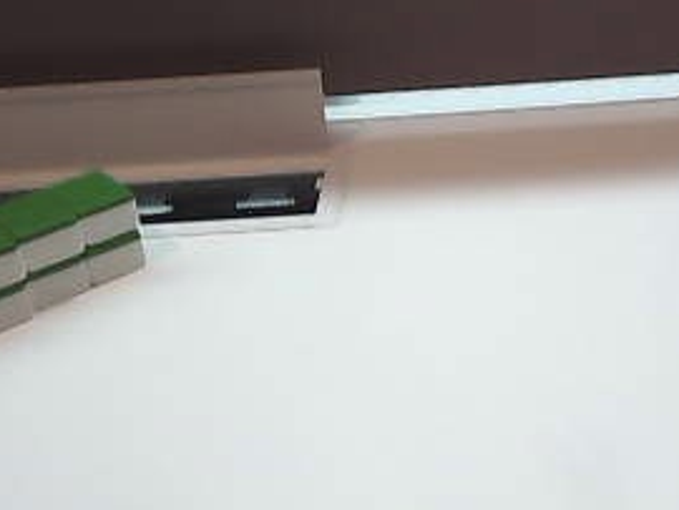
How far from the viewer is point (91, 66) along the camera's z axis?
770mm

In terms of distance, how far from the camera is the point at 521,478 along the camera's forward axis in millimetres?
452

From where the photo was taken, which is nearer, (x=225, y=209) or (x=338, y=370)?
(x=338, y=370)

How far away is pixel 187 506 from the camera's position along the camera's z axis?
1.527 ft

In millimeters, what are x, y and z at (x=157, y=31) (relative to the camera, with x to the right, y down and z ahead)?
(-117, -144, 753)

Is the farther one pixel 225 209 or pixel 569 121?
pixel 569 121

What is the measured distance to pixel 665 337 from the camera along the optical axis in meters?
0.523

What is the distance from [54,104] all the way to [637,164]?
0.370 m

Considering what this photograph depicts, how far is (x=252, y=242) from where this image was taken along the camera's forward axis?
2.145ft

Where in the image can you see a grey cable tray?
(36, 129)

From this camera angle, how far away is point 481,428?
483 mm

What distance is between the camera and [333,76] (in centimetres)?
76.0

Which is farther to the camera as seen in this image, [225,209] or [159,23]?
[159,23]

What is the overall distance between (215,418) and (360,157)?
274mm

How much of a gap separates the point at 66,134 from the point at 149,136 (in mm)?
53

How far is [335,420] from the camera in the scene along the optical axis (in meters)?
0.501

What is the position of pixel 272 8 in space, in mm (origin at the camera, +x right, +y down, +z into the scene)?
(-42, -158, 737)

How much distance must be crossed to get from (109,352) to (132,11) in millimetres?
270
